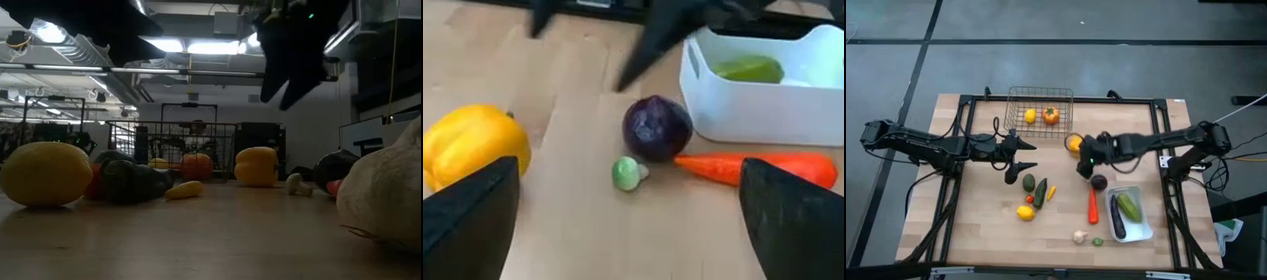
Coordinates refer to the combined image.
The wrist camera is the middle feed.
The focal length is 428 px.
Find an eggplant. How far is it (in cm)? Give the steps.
Pixel: (659, 128)
Endpoints: (626, 114), (686, 144)
Span in pixels = sqrt((686 - 626)^2 + (144 - 114)^2) = 67 px
True span: about 6.3 cm
Depth = focal length * true span / span in pixels = 428 * 6.3 / 67 = 40.2 cm
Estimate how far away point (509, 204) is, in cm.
9.5
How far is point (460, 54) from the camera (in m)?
0.542
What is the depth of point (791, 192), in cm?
8.3
